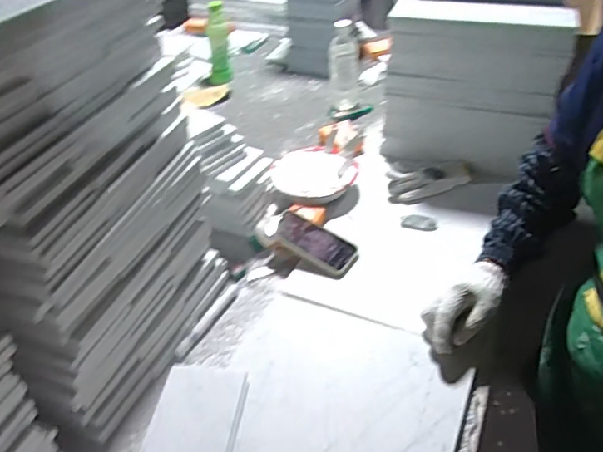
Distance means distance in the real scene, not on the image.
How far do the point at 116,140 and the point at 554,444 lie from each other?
852 millimetres

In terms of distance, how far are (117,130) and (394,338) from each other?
463mm

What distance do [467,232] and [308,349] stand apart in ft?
1.129

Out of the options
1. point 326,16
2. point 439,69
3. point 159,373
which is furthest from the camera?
point 326,16

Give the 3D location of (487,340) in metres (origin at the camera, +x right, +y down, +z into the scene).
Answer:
(0.455, 0.279, 1.301)

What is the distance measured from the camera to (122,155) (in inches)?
25.60

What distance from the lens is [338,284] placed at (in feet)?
2.786

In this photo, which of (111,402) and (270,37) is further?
(270,37)

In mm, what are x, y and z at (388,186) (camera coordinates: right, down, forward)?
(169, -76, 1033)

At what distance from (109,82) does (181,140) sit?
163 mm

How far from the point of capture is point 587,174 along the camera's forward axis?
626 millimetres

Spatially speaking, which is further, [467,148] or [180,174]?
[467,148]

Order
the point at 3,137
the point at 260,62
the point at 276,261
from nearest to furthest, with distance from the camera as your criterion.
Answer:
the point at 3,137
the point at 276,261
the point at 260,62

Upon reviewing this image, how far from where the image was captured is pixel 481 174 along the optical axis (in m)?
1.090

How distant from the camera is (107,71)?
0.610 metres

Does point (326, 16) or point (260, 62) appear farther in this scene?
point (260, 62)

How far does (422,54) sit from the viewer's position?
103.5 cm

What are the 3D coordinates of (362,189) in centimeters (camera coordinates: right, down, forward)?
(12.0, -7.3, 105.3)

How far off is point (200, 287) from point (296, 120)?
654 mm

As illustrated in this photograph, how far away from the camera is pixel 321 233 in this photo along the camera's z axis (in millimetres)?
916

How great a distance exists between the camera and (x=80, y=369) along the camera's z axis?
61.5 cm

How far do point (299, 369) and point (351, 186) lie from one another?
17.59 inches

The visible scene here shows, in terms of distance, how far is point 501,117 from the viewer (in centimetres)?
103.4
